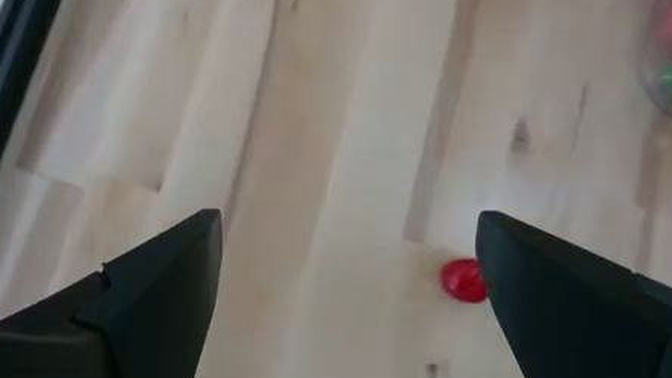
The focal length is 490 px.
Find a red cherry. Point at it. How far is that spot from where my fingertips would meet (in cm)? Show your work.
Where the fingertips would meet: at (352, 231), depth ≈ 11.0 cm
Red cherry: at (462, 281), depth ≈ 23.3 cm
Ahead = object depth - fingertip depth = 23.3 - 11.0 = 12.3 cm
Right of the fingertips ≈ 6.4 cm
Down from the fingertips ≈ 4.6 cm
Straight-line distance = √(ahead² + right² + down²) = √(12.3² + 6.4² + 4.6²) = 14.6 cm
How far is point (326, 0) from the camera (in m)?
0.282
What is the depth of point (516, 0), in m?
0.273
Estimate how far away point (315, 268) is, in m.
0.255
